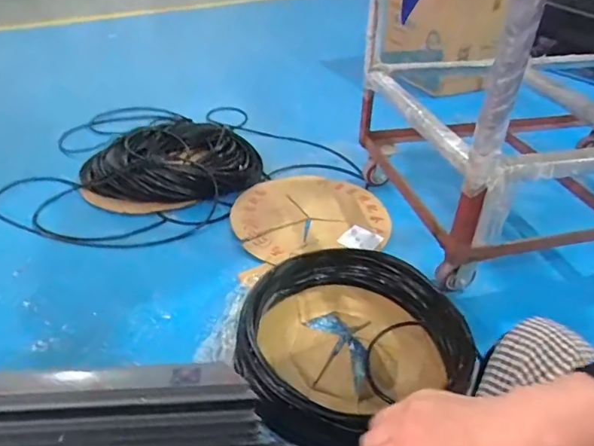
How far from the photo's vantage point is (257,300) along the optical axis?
102.0 centimetres

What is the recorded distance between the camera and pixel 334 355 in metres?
1.03

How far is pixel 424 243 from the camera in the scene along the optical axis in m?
1.31

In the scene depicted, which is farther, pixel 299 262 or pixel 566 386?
pixel 299 262

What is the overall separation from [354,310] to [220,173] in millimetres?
623

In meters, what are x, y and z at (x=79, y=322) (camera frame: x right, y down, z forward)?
(-0.503, 0.230, 1.137)

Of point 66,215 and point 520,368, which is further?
point 66,215

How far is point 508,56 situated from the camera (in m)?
0.83

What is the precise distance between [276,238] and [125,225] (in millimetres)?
447

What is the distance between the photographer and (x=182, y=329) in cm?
111.9

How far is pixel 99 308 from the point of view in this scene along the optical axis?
46.39 inches

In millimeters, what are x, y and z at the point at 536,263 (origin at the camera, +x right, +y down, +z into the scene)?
(643, 108, 1288)

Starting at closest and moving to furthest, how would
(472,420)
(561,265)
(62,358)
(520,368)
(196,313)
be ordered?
(472,420)
(520,368)
(62,358)
(196,313)
(561,265)

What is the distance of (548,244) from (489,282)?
16.6 centimetres

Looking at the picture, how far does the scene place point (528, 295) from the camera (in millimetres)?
1226

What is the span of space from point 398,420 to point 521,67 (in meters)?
0.72

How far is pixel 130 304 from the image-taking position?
1187 mm

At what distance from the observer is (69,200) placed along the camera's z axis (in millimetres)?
1482

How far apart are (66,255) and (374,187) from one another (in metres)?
0.93

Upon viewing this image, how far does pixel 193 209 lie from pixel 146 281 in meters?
0.30

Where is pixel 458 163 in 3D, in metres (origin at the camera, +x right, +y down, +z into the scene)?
(0.351, -0.130, 1.043)

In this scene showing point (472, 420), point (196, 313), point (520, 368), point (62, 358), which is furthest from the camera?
point (196, 313)

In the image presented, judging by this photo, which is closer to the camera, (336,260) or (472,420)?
(472,420)
